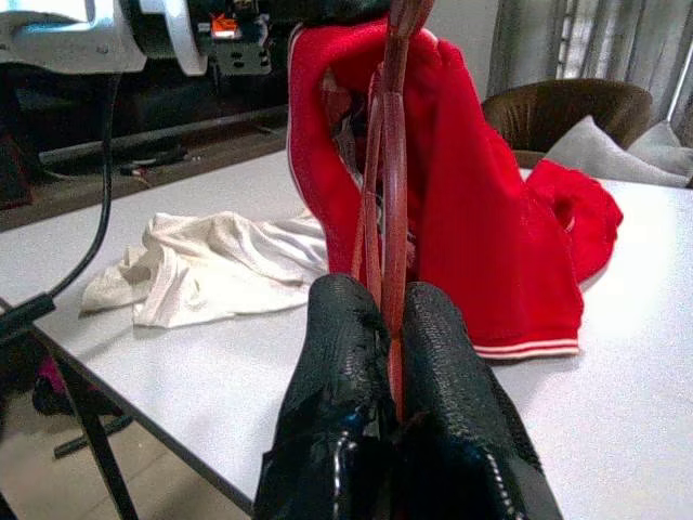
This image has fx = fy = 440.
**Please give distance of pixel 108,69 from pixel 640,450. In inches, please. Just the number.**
14

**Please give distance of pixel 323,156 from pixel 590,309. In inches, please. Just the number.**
10

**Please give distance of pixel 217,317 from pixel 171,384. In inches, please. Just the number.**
3

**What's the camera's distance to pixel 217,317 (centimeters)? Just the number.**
38

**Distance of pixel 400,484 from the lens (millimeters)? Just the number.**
62

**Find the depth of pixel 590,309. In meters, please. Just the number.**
0.36

